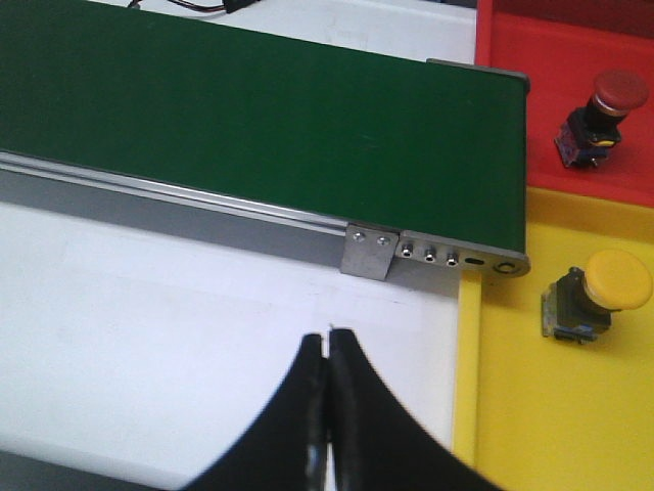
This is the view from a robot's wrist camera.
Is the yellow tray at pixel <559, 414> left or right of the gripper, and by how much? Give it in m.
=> right 0.148
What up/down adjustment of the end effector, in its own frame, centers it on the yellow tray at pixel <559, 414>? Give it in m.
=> down 0.153
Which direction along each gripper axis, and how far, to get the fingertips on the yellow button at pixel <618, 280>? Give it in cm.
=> right 16.6, then down 5.8, then forward 16.9
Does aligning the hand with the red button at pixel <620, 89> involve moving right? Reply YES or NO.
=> YES
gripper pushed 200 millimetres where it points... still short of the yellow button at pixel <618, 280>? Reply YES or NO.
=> NO
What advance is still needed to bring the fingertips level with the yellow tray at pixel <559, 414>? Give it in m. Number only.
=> 0.169
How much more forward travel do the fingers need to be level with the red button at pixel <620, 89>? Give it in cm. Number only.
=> 28.5
